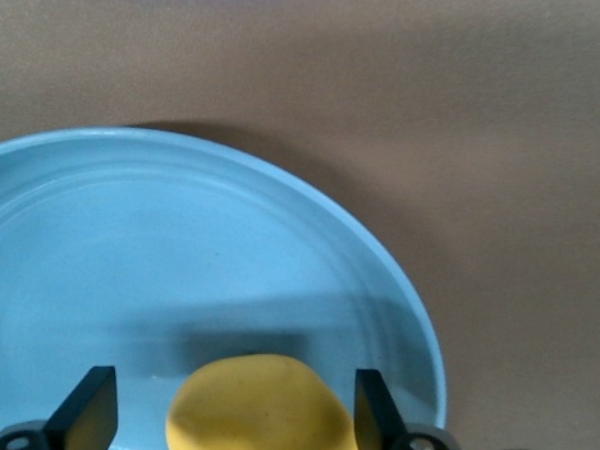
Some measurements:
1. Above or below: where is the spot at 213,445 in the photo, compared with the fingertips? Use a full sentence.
The spot at 213,445 appears below the fingertips in the photo.
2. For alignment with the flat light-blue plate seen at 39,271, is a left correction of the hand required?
yes
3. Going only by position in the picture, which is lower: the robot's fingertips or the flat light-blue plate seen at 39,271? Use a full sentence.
In the picture, the robot's fingertips appear lower than the flat light-blue plate seen at 39,271.
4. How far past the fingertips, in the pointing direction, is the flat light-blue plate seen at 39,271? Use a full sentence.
Measured along the approach axis, the fingertips are short of the flat light-blue plate seen at 39,271 by 0.5 inches.
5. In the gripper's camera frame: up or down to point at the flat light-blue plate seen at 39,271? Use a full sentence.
In image space, the end effector points at the flat light-blue plate seen at 39,271 after moving up.
